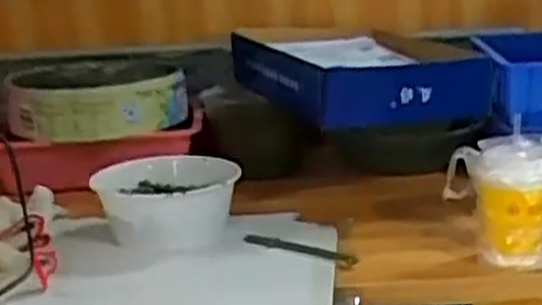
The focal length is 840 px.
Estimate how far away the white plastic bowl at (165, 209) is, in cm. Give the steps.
Endpoints: (89, 179), (240, 178)
Physical span ≈ 18.0 cm
Span in pixels = √((240 - 89)² + (179 - 178)²) = 151 px
Distance from the camera = focal length × physical span / span in pixels = 840 × 18.0 / 151 = 100.1 cm
